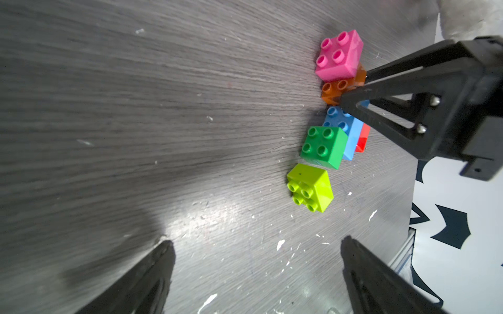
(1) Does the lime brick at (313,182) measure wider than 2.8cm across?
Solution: yes
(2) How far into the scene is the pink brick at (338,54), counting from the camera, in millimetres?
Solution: I'd estimate 152mm.
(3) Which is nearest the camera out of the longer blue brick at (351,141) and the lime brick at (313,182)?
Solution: I'd say the lime brick.
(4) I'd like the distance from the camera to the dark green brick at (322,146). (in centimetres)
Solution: It's roughly 15.3cm from the lens.
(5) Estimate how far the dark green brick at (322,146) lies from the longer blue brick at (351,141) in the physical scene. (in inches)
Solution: Looks like 1.4in.
